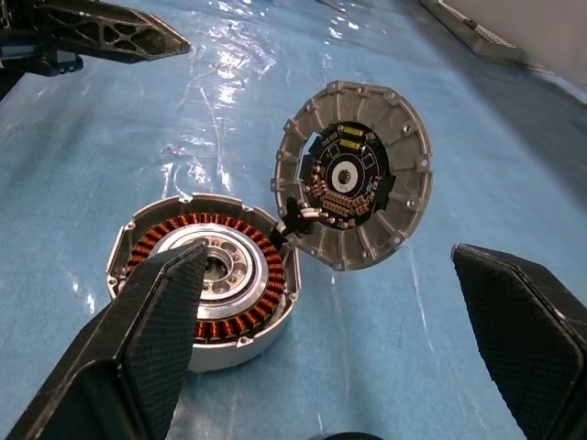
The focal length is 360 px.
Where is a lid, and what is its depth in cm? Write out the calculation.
Location: (351, 183)
Edges: (335, 268), (370, 85)
Span in the image = √((370 - 335)² + (268 - 85)²) = 186 px
True span ≈ 8.8 cm
Depth = focal length · true span / span in the image = 360 · 8.8 / 186 = 17.0 cm
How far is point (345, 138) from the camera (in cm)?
18.2
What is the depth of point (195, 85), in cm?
36.6
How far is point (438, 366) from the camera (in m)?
0.213
